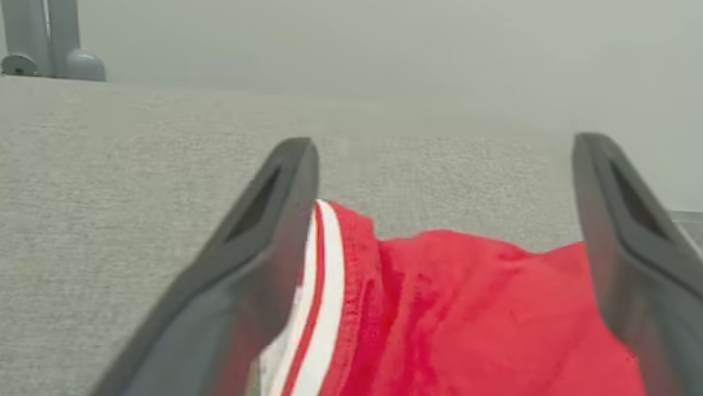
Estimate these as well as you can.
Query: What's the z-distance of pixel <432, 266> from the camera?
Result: around 0.281 m
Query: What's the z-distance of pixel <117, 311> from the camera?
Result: around 0.273 m
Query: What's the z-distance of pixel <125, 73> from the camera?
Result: around 0.745 m
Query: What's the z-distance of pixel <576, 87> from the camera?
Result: around 0.783 m
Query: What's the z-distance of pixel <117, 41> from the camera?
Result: around 0.725 m
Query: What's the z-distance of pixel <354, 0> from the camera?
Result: around 0.702 m
